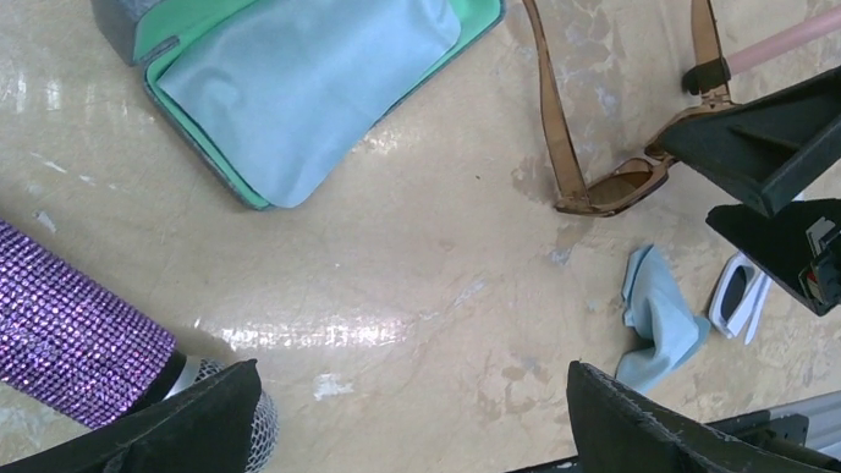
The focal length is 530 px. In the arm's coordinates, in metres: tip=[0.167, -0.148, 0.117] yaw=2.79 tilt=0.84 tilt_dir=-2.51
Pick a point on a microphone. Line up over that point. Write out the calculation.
Microphone: at (12, 311)
Going straight down, the gripper lands at: (292, 302)
Error right in the picture ≈ -0.097 m
Error up in the picture ≈ 0.014 m
Picture right, in the arm's axes = (cos(yaw), sin(yaw)) = (cos(2.79), sin(2.79)) = (-0.939, 0.344)
Picture up, in the arm's axes = (-sin(yaw), cos(yaw)) = (-0.344, -0.939)
Move = error right × picture right + error up × picture up = -0.097 × (-0.939, 0.344) + 0.014 × (-0.344, -0.939) = (0.086, -0.047) m
Target = tip + move = (0.167, -0.148) + (0.086, -0.047) = (0.253, -0.195) m
Length of the move = √(0.086² + (-0.047)²) = 0.098 m
Lined up before moving (within 0.02 m)? 0.098 ≥ 0.02, so no
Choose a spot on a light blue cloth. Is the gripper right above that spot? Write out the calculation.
Light blue cloth: at (293, 76)
Going straight down, the gripper lands at: (292, 302)
Error right in the picture ≈ 0.000 m
Error up in the picture ≈ 0.096 m
Picture right, in the arm's axes = (cos(yaw), sin(yaw)) = (cos(2.79), sin(2.79)) = (-0.939, 0.344)
Picture up, in the arm's axes = (-sin(yaw), cos(yaw)) = (-0.344, -0.939)
Move = error right × picture right + error up × picture up = 0.000 × (-0.939, 0.344) + 0.096 × (-0.344, -0.939) = (-0.033, -0.090) m
Target = tip + move = (0.167, -0.148) + (-0.033, -0.090) = (0.134, -0.238) m
Length of the move = √((-0.033)² + (-0.090)²) = 0.096 m
Lined up (within 0.02 m)? 0.096 ≥ 0.02, so no
